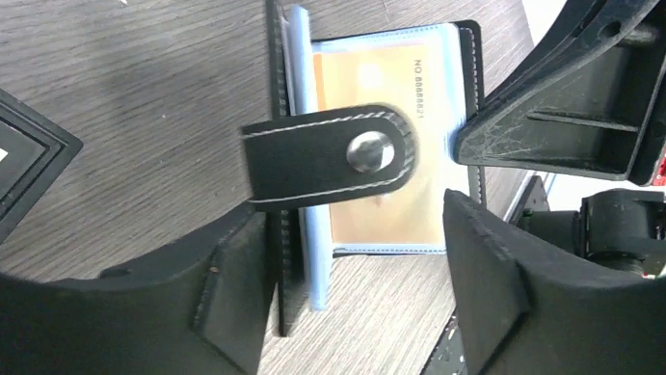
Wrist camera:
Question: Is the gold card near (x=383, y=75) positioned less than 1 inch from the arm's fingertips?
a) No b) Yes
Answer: a

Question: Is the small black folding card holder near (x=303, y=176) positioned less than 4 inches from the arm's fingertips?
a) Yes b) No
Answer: a

